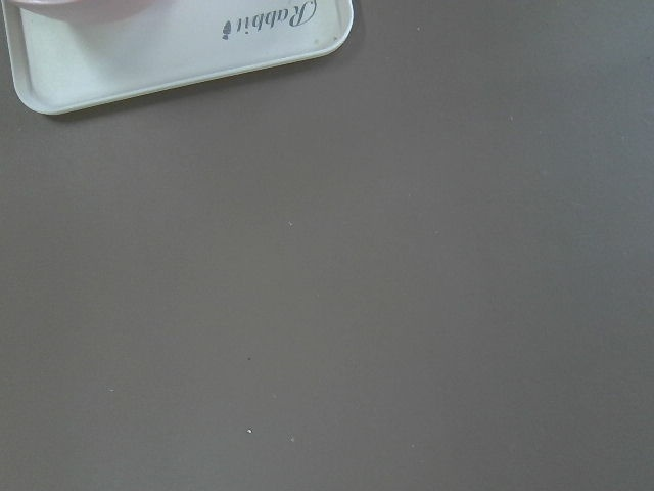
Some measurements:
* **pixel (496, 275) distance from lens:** 40 cm
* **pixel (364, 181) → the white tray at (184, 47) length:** 20 cm
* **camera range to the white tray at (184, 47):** 42 cm
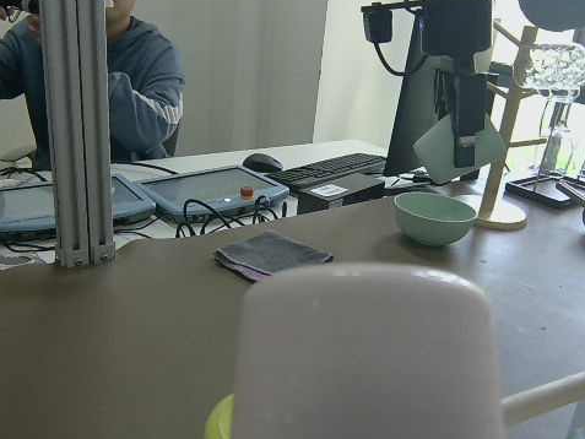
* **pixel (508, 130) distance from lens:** 98 cm
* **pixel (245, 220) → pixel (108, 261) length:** 47 cm
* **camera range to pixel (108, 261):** 75 cm
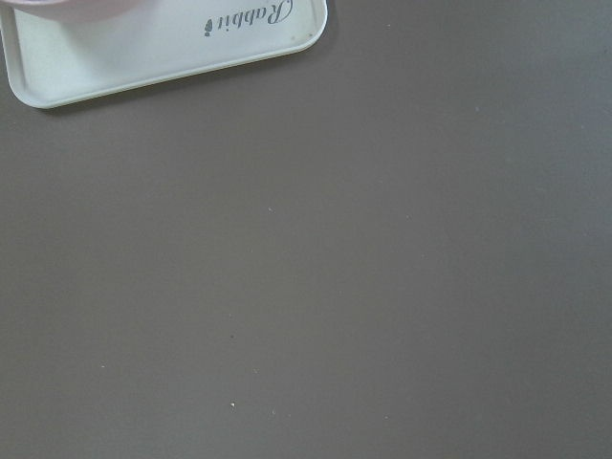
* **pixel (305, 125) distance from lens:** 41 cm
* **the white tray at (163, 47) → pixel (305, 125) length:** 15 cm
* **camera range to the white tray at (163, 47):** 42 cm
